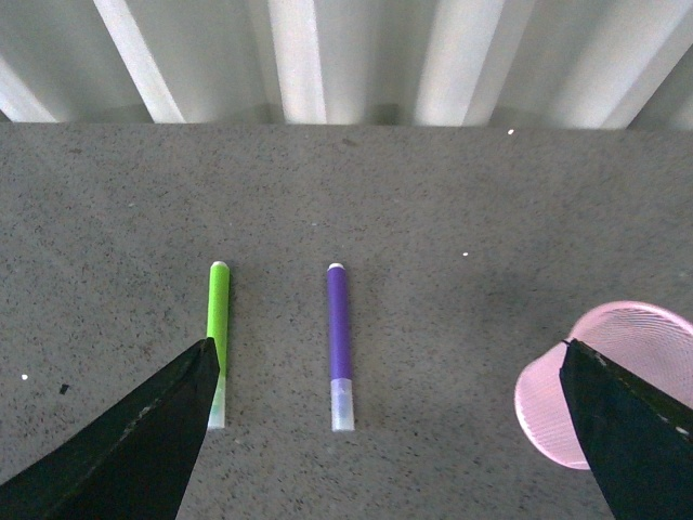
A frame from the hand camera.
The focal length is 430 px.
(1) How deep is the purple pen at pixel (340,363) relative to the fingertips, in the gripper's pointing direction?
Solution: 16 centimetres
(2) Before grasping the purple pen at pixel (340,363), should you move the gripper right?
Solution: no
